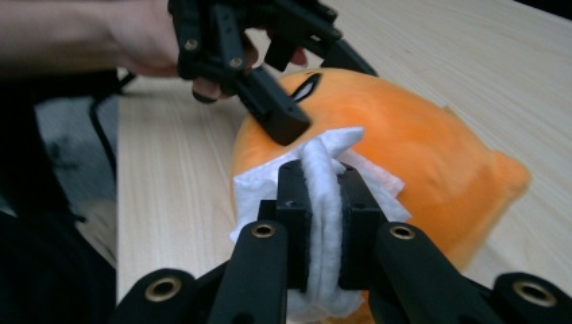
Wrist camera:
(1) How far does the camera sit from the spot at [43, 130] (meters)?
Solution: 1.361 meters
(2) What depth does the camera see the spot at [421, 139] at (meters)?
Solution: 0.102 meters
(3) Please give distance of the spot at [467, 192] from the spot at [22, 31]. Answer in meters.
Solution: 0.326 meters
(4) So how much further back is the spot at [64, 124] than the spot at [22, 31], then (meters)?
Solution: 1.153 meters
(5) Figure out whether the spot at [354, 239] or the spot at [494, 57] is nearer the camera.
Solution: the spot at [354, 239]
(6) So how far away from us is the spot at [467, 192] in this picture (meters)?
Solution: 0.102 meters
